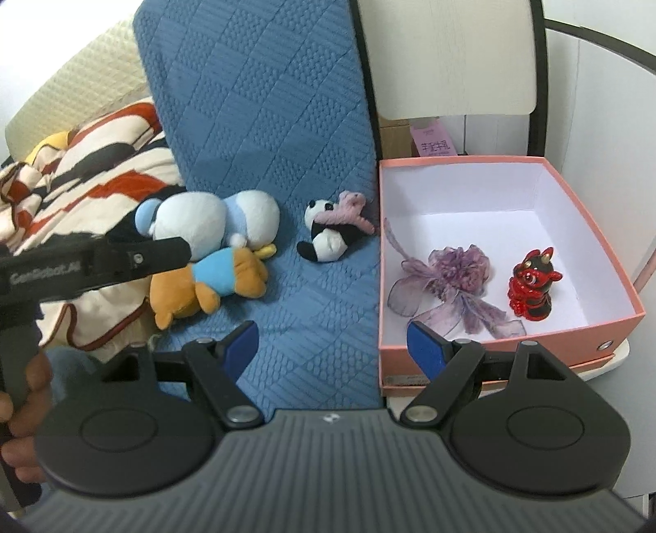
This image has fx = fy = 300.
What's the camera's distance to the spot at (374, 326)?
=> 15.6 inches
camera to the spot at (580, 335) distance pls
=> 8.7 inches
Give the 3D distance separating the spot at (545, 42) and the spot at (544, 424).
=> 22.5 inches
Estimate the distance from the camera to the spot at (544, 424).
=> 1.9 inches
